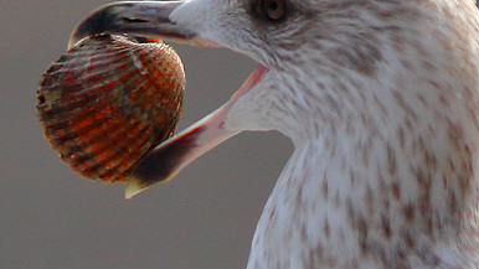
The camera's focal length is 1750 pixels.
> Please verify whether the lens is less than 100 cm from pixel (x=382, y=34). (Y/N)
Y
